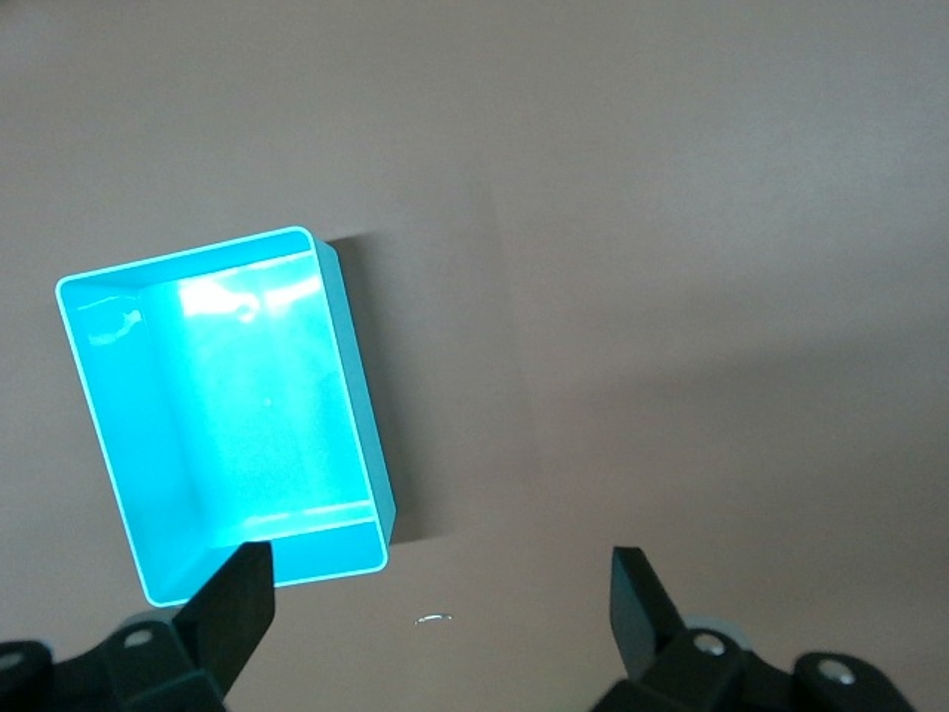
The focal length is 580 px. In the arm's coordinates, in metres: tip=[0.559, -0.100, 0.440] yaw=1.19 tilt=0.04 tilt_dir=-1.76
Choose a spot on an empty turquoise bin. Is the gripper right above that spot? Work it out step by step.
Empty turquoise bin: at (356, 384)
Where the gripper would land: (488, 380)
Offset right in the image ~ -0.129 m
Offset up in the image ~ 0.002 m
Image right, in the arm's axes = (cos(yaw), sin(yaw)) = (cos(1.19), sin(1.19)) = (0.372, 0.928)
Image up, in the arm's axes = (-sin(yaw), cos(yaw)) = (-0.928, 0.372)
Move = offset right * image right + offset up * image up = -0.129 * (0.372, 0.928) + 0.002 * (-0.928, 0.372) = (-0.050, -0.119) m
Goal = tip + move = (0.559, -0.100) + (-0.050, -0.119) = (0.509, -0.219) m
Length of the move = sqrt((-0.050)**2 + (-0.119)**2) = 0.129 m
Lined up (within 0.02 m)? 0.129 >= 0.02, so no
